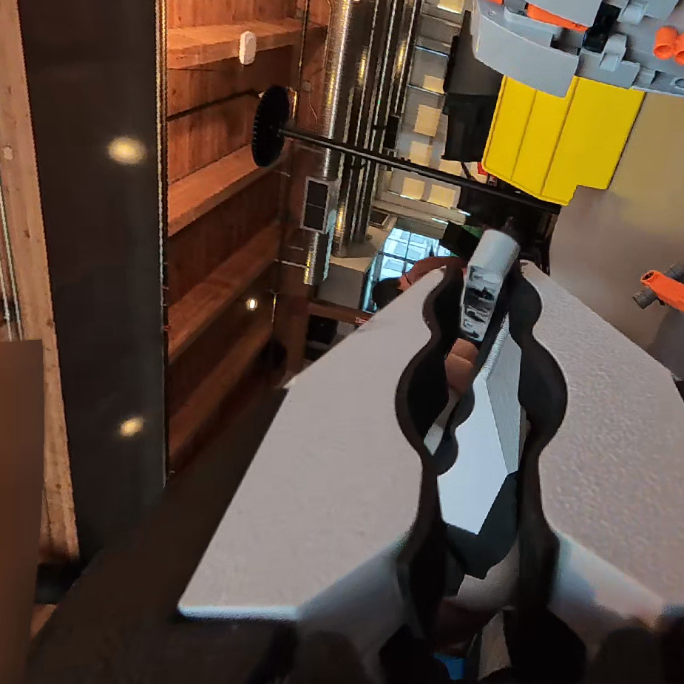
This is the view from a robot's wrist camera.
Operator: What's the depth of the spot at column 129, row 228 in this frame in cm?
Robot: 387.2
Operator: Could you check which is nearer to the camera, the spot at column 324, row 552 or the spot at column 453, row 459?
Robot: spot at column 324, row 552
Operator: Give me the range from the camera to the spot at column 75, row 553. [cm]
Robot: 486.3
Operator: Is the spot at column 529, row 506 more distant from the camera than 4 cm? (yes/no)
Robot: Yes
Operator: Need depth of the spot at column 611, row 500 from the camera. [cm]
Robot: 7.0
